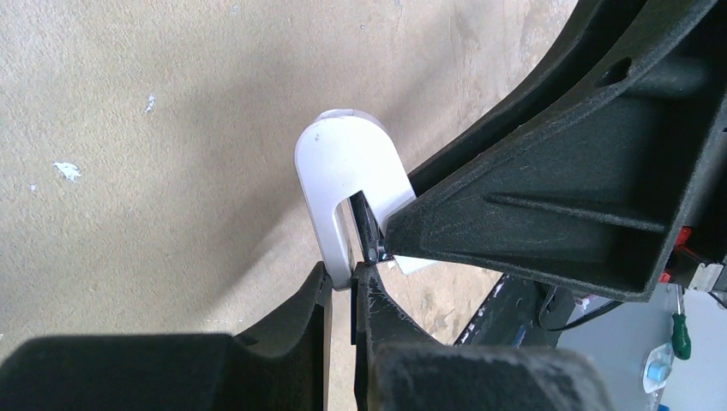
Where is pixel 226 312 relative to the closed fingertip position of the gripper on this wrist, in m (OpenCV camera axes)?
(-0.057, 0.022, 0.019)

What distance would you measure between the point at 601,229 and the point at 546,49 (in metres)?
0.284

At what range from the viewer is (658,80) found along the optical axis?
0.298 feet

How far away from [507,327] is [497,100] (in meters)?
0.193

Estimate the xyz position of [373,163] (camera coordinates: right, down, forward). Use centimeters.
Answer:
(0.1, -1.4, 11.8)

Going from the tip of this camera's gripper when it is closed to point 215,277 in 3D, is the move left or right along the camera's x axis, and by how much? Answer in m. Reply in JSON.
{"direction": "left", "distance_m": 0.060}

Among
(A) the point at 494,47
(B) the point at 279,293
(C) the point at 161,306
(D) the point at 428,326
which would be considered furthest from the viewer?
(A) the point at 494,47

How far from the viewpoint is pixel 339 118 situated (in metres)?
0.113

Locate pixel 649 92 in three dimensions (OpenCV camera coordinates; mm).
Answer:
(72, -30, 94)

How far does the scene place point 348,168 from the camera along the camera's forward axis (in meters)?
0.118

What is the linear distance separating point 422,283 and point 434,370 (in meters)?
0.225

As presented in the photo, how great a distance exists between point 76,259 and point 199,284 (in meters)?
0.045

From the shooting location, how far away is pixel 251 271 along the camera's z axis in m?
0.173

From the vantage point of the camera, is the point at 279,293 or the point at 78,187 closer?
the point at 78,187

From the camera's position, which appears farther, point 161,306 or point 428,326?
point 428,326

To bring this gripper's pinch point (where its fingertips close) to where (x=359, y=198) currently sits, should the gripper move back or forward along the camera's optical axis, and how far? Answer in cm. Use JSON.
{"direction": "back", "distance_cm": 2.3}

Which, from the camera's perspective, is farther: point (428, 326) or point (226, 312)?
point (428, 326)

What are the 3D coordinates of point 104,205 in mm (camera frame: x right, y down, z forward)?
(-98, -1, 134)

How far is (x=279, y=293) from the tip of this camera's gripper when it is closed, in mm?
54

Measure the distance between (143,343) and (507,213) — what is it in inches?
4.14

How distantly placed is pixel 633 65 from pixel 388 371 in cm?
9.9

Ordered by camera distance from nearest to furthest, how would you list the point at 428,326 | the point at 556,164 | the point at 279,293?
the point at 556,164 → the point at 279,293 → the point at 428,326

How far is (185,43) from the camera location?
0.483 ft

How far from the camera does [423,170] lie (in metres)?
0.141

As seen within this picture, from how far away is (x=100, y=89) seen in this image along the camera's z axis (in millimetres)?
131

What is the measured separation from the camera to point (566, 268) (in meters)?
0.116

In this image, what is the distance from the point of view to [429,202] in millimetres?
117
